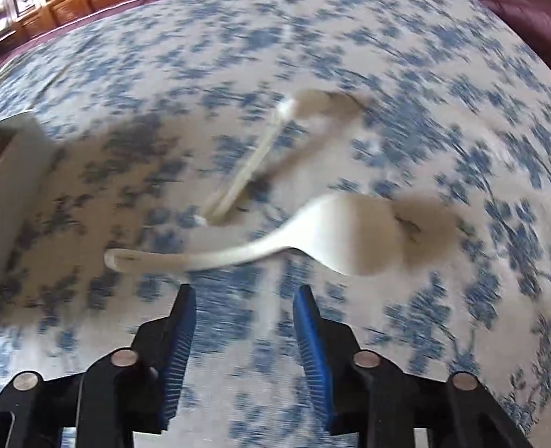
> Does this frame include the blue-flowered tablecloth?
yes
> depth from camera for the large white spoon seen at (334, 241)
Answer in a sentence.
In camera coordinates, the large white spoon seen at (334, 241) has a depth of 16.8 centimetres.
> Based on this photo, what's the distance between the spot at (18, 290) and the spot at (485, 223)? Answer in a sentence.
Measured in 3D, the distance from the spot at (18, 290) to the spot at (485, 223) is 33.6 centimetres.
> Depth estimate for the spot at (436, 404), please. Answer in a sentence.
In this image, the depth of the spot at (436, 404) is roughly 6.6 centimetres.
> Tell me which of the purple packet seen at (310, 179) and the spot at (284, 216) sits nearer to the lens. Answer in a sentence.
I can't spot any purple packet.
